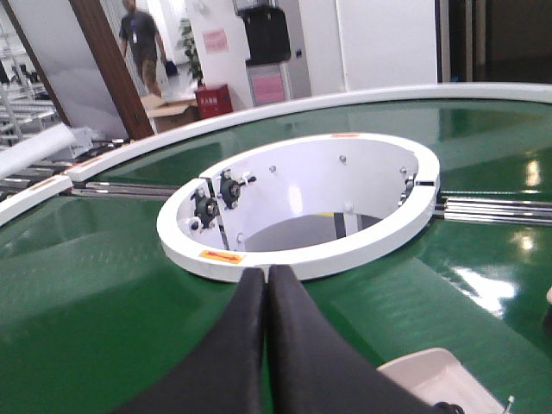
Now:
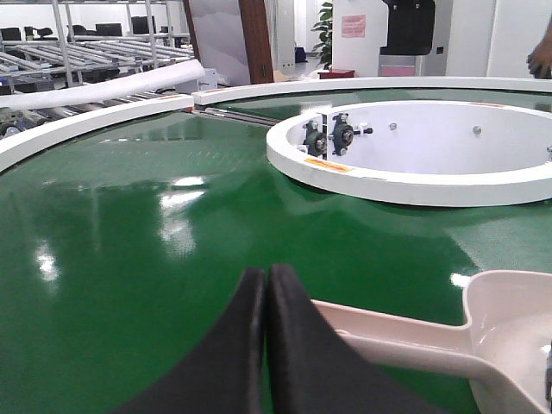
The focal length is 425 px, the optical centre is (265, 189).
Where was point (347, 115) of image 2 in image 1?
[229, 170]
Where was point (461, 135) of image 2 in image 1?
[332, 165]
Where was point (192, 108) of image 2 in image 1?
[71, 188]
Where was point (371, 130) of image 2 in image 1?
[254, 178]
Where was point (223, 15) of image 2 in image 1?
[80, 71]
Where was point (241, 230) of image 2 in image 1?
[154, 359]
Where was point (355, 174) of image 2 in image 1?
[248, 263]
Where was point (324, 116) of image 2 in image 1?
[208, 179]
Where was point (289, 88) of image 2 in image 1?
[167, 139]
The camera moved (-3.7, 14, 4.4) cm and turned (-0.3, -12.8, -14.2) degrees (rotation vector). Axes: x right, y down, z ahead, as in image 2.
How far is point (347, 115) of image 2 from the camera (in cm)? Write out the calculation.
Match in image 1: (229, 170)
Lens distortion: small
Without the rotation = (229, 170) rotated by (0.3, 12.8, 14.2) degrees = (330, 171)
Parallax in y = 171 - 115 = 56 px
Pixels from centre = 171 - 189 = -18 px
Depth = (focal length · move down - pixels from centre · move ahead) / parallax = (425 · 14 - (-18) · 4.4) / 56 = (5950 - (-79.2)) / 56 = 6029.2 / 56 = 107.7 cm
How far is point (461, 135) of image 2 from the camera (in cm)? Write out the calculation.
Match in image 1: (332, 165)
Lens distortion: small
Without the rotation = (332, 165) rotated by (0.3, 12.8, 14.2) degrees = (438, 192)
Parallax in y = 192 - 135 = 57 px
Pixels from centre = 192 - 189 = 3 px
Depth = (focal length · move down - pixels from centre · move ahead) / parallax = (425 · 14 - 3 · 4.4) / 57 = (5950 - 13.2) / 57 = 5936.8 / 57 = 104.2 cm
